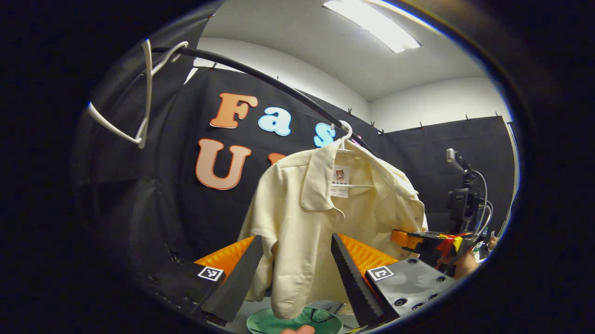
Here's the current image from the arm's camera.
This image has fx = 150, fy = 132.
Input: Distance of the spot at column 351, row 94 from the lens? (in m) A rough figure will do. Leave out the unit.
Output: 2.11
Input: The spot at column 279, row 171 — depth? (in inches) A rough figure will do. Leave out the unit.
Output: 12
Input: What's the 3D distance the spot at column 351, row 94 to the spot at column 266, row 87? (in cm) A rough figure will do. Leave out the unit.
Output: 178
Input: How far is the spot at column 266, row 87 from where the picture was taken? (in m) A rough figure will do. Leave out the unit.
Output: 0.96
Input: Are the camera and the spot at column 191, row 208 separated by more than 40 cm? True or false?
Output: True
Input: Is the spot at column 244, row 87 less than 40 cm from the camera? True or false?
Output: False
